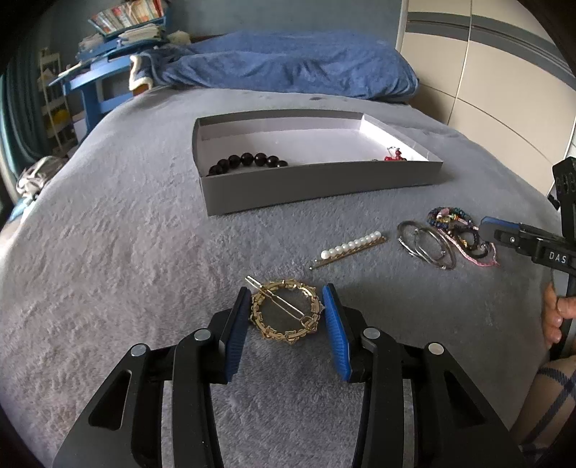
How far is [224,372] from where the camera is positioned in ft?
0.206

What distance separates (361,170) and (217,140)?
203mm

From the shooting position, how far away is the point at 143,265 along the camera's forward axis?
12.9 centimetres

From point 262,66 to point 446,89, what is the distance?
132.3 cm

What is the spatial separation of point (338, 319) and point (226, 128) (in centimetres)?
29.7

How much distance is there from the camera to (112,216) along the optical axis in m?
0.159

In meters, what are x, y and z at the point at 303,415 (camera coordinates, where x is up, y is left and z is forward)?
(-0.081, -0.007, 0.077)

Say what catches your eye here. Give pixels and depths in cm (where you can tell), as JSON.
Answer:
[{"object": "blue duvet", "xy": [288, 64], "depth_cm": 75.3}, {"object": "wardrobe", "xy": [486, 72]}, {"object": "grey box", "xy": [316, 187], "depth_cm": 18.3}, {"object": "pearl hair pin", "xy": [351, 247], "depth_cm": 15.2}, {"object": "round gold hair clip", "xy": [288, 335], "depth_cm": 10.5}, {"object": "blue desk", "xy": [93, 82]}]

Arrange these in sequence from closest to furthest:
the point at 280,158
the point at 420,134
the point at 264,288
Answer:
the point at 264,288, the point at 280,158, the point at 420,134

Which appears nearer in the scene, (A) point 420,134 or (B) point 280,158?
(B) point 280,158

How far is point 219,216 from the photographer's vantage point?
0.555ft

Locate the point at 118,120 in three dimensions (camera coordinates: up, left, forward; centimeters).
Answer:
(29.0, 41.5, 36.7)

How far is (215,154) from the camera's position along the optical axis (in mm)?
247

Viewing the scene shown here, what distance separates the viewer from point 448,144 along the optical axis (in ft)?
1.490

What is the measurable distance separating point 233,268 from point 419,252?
13.9 centimetres

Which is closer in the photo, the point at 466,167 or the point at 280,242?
the point at 280,242

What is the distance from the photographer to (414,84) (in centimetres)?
77.1

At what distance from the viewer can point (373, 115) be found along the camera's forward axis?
53.8 centimetres
